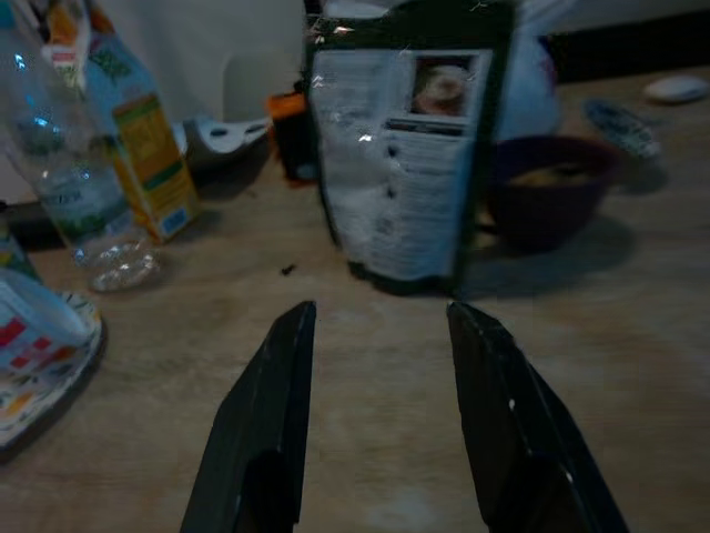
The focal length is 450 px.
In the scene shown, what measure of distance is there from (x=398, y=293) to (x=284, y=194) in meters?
0.236

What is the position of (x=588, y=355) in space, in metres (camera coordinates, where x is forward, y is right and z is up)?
(0.261, 0.134, -0.053)

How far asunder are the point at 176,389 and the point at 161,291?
0.124 meters

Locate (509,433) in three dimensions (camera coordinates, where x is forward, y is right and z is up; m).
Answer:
(0.071, 0.024, -0.027)

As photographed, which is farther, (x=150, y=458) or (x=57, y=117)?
(x=57, y=117)

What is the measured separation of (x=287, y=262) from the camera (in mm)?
389

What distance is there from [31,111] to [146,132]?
0.106 m

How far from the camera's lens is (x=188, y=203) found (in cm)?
46.6

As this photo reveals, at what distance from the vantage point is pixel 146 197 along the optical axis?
1.381 ft

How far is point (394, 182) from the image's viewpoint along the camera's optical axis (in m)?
0.299

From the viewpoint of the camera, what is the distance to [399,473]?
214mm

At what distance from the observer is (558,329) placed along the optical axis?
0.923 feet

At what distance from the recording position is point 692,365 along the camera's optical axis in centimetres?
24.7

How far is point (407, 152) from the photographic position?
0.288 meters

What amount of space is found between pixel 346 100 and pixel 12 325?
0.843ft

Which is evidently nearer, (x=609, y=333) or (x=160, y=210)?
(x=609, y=333)

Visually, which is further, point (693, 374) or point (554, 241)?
point (554, 241)

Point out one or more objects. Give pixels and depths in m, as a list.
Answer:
- green pouch (405, 156): 0.289 m
